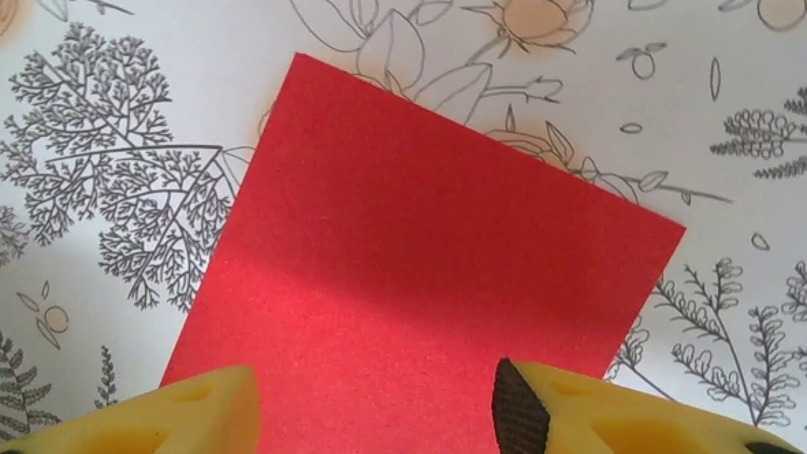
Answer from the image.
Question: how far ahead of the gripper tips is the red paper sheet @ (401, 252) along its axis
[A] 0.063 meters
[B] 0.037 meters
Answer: [B]

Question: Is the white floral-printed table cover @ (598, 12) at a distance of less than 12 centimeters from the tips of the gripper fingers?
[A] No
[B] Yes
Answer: [B]

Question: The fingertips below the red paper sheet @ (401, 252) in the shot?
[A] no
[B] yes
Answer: [B]

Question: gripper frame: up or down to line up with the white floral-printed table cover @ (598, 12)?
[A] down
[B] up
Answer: [B]

